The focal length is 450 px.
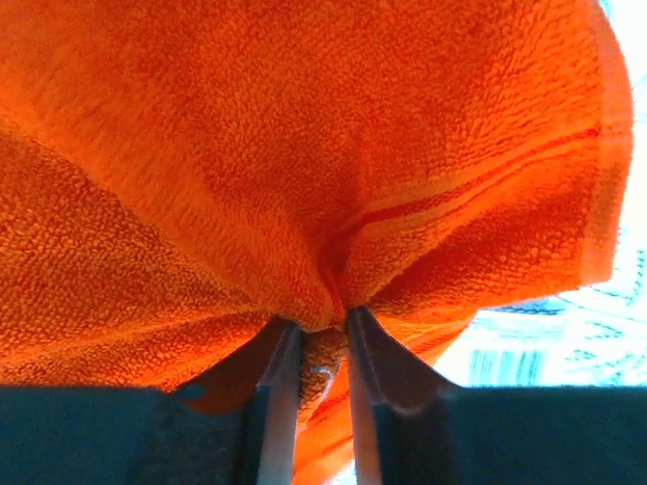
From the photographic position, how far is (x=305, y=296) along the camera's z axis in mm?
121

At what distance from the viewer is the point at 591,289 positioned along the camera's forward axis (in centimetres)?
14.8

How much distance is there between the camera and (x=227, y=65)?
0.329 ft

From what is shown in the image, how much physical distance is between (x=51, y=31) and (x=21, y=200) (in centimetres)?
3.9

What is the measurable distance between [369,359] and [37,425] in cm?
6.6

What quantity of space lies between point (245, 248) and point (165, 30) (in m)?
0.053

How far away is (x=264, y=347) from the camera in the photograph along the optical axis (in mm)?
97

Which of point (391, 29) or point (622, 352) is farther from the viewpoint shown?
point (622, 352)

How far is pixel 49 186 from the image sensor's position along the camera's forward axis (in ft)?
0.350

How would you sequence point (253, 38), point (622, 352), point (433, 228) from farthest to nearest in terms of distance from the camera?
point (622, 352) > point (433, 228) > point (253, 38)

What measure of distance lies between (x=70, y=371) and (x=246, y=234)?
0.222 feet

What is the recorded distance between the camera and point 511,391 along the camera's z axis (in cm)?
3.4

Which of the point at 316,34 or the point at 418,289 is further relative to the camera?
the point at 418,289

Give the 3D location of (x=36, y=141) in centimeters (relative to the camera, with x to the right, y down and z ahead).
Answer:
(-6.5, -2.3, 10.2)

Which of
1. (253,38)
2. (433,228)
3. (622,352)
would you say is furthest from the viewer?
(622,352)

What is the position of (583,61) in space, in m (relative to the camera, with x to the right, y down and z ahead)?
(0.058, -0.041, 0.099)

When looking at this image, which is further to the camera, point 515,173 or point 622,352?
point 622,352

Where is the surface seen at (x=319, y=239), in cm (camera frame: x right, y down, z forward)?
(-0.1, -0.1, 12.1)

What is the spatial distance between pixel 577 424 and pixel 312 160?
0.090 metres

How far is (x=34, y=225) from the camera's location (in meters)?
0.109

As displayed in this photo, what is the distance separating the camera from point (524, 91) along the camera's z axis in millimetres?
101

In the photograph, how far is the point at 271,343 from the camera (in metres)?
0.100
